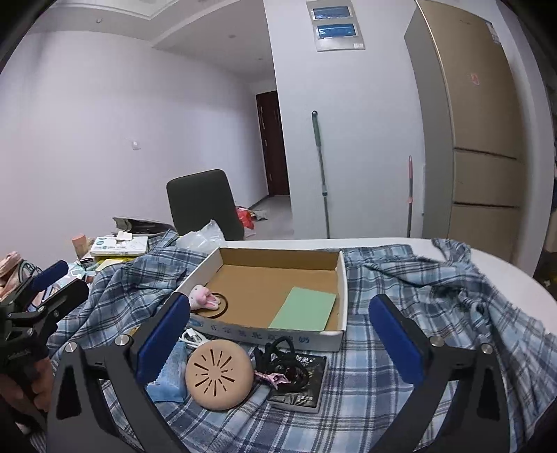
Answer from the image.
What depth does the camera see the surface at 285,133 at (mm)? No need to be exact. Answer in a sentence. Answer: The z-distance from the camera to the surface at 285,133 is 1341 millimeters.
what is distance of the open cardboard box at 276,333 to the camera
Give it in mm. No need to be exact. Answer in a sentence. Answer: From where the picture was taken, the open cardboard box at 276,333 is about 221 millimeters away.
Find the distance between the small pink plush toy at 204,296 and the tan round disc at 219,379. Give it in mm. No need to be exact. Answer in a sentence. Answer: In the real scene, the small pink plush toy at 204,296 and the tan round disc at 219,379 are separated by 145 millimeters, point to point.
